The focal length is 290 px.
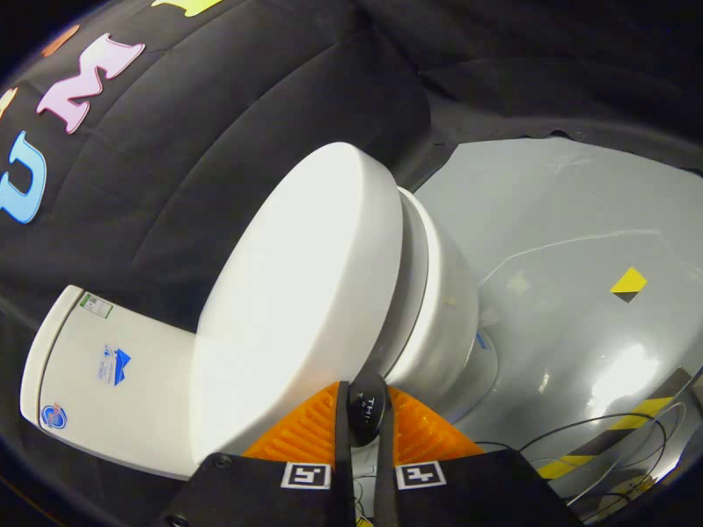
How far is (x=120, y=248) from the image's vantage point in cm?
66.6

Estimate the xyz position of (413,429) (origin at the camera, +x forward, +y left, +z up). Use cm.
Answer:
(9.3, -2.4, -7.4)

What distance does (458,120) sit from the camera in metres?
0.766

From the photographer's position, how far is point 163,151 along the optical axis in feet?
1.928

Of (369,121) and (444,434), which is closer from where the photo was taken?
(444,434)

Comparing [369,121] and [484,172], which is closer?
[484,172]

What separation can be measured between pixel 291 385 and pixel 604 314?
16.64 inches

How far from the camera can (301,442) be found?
86 mm

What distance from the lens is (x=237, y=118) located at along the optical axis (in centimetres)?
61.8

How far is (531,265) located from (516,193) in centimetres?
20.7

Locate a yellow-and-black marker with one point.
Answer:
(628, 283)

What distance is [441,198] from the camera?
2.248 ft

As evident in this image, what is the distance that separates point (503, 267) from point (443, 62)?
0.663m

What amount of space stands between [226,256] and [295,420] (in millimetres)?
813

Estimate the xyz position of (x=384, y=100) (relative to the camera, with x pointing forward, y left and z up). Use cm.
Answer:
(72.3, -8.9, 55.3)

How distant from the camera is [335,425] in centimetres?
9.7

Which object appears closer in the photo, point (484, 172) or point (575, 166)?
point (575, 166)

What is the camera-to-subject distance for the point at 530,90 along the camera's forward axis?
478 millimetres
